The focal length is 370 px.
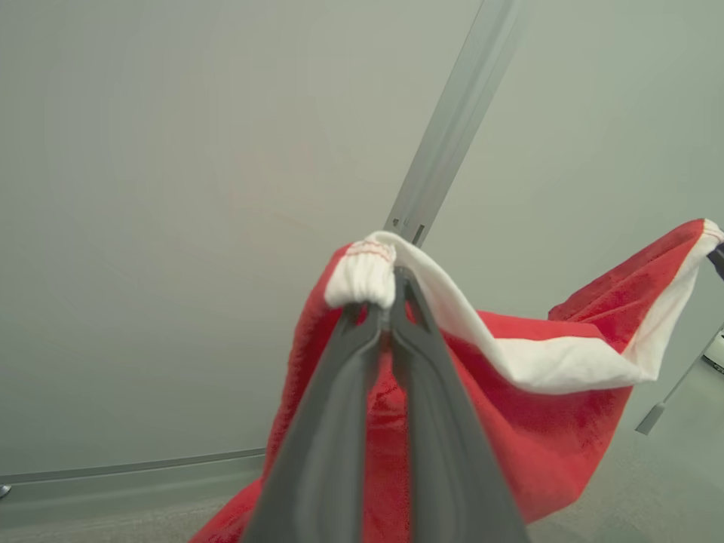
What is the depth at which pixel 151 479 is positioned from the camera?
0.503 metres

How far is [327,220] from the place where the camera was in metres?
0.445

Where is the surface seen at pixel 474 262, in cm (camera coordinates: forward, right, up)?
(58.1, 18.0, 1.5)

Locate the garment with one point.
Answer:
(553, 421)

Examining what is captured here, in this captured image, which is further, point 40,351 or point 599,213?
point 599,213

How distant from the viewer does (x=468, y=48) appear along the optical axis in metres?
0.418

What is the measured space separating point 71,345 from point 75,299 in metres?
0.055

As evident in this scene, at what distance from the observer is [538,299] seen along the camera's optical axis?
0.691 metres

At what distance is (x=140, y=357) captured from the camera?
1.396 feet

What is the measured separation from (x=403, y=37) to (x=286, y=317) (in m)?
0.357

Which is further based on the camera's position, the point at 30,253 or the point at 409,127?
the point at 409,127

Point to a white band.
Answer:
(553, 366)

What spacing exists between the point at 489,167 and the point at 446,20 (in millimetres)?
196

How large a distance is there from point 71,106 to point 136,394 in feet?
1.042

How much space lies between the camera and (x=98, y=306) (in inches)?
15.02

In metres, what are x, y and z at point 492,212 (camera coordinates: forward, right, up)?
(0.549, 0.197, 0.090)

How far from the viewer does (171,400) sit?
467 mm

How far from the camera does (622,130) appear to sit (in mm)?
571

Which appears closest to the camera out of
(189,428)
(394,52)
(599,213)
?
(394,52)
